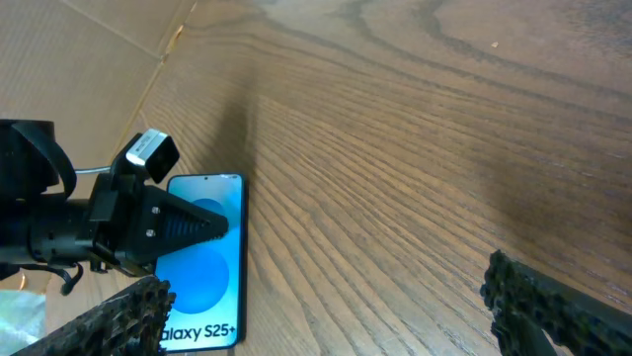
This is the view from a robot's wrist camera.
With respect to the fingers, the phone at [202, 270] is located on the left.
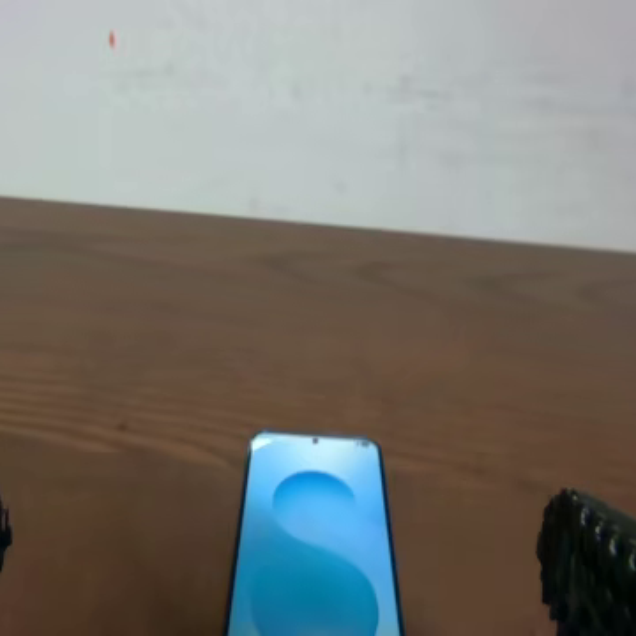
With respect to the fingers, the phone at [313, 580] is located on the right.
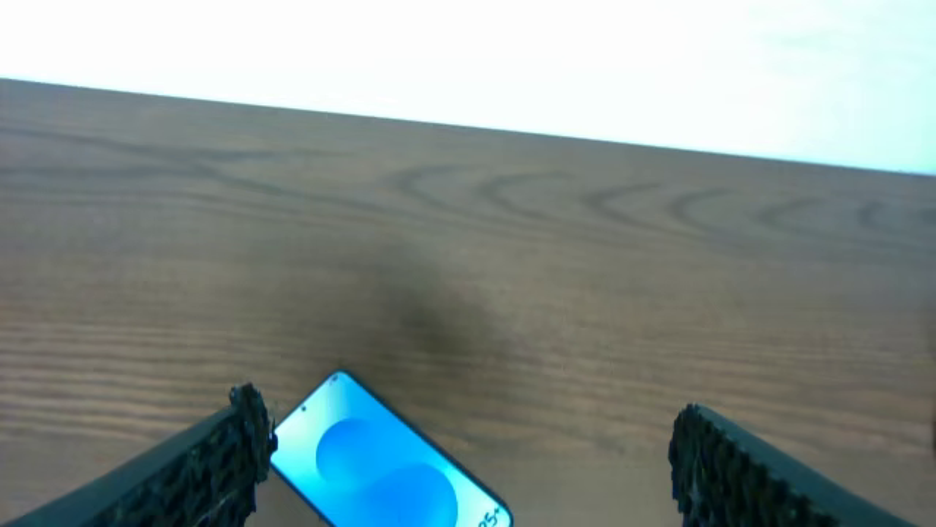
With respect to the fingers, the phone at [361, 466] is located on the left.
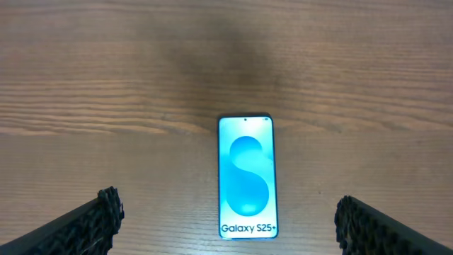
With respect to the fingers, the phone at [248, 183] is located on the right.
